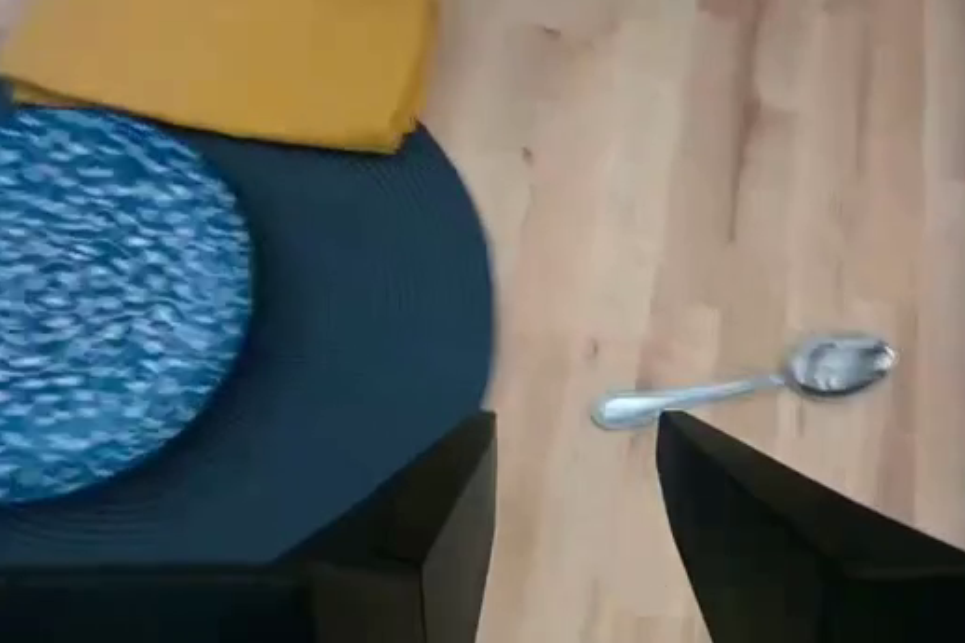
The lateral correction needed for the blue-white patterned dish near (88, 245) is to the left.
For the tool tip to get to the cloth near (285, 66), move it 15.7 cm left, 7.9 cm up and 30.6 cm forward.
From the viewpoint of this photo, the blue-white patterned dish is 33.0 cm away.
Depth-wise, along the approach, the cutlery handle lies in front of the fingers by 21.0 cm.
